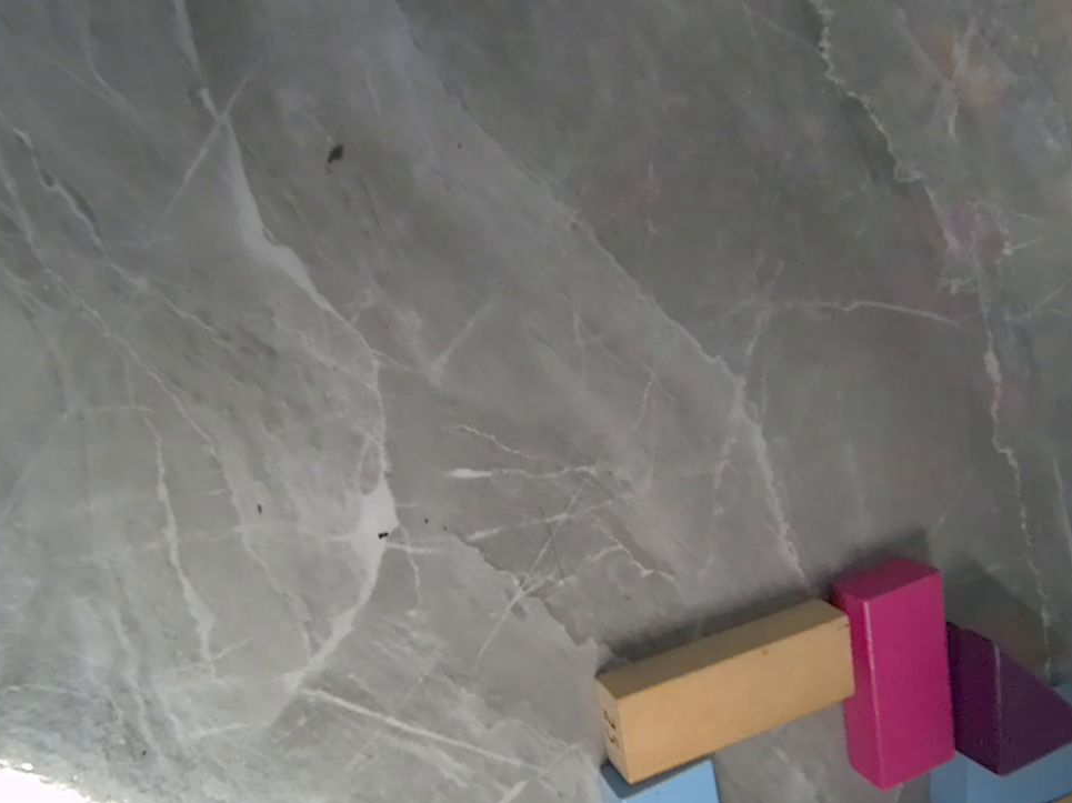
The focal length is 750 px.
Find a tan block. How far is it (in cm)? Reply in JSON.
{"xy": [763, 672], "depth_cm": 21.0}
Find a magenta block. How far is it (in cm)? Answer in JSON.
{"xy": [897, 714], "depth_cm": 22.6}
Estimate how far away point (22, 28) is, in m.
0.149
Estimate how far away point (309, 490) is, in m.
0.179
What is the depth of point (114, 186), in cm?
15.8
